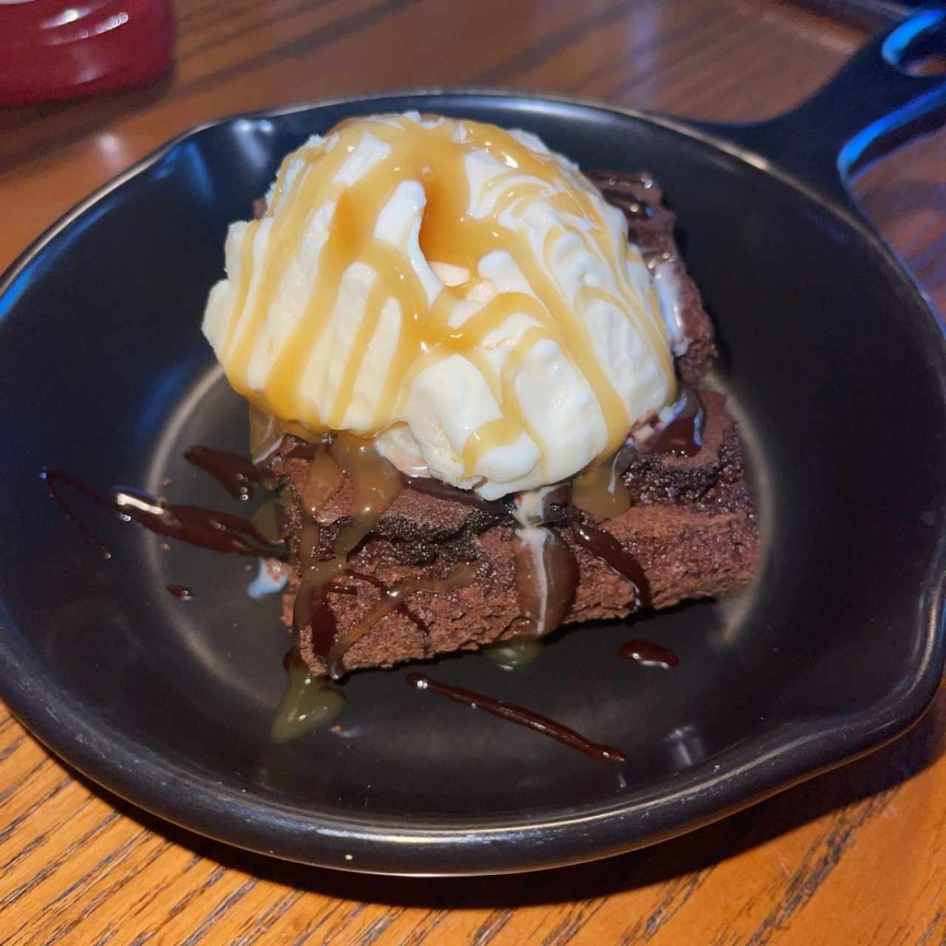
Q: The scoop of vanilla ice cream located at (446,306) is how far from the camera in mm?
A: 208 millimeters.
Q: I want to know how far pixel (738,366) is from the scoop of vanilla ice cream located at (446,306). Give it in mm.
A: 86 millimeters.
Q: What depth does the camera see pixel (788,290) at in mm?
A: 259 millimeters.
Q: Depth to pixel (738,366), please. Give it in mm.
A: 270 millimeters.
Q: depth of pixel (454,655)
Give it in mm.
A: 231 millimeters.
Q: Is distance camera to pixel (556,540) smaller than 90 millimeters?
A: No.
